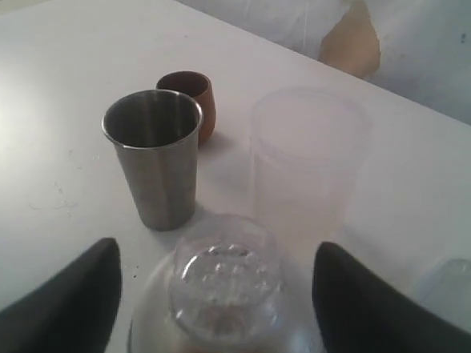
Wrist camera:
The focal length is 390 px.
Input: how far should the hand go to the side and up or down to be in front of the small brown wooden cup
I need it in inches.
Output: Left: 1.0 in, then up: 0.3 in.
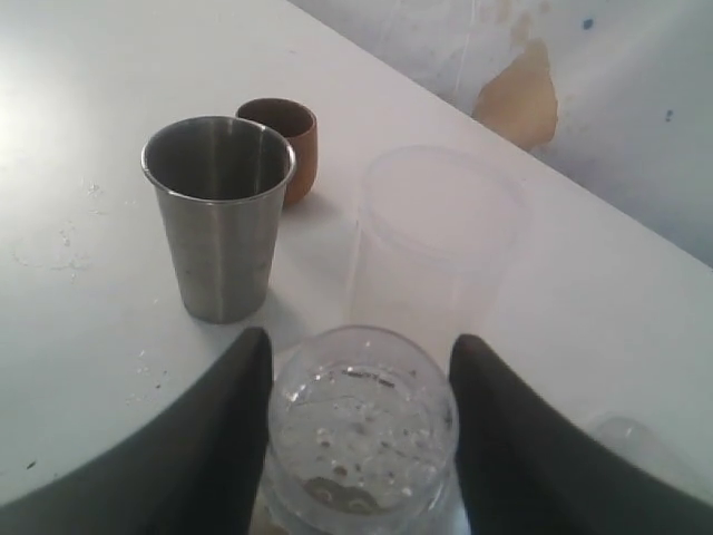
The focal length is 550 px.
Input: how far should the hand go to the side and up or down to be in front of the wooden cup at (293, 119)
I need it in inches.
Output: Left: 1.9 in, then up: 0.4 in.
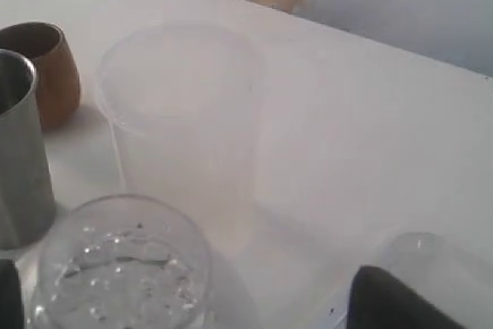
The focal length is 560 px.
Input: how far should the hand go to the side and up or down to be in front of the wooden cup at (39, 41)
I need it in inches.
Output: Left: 4.7 in, then up: 0.3 in.
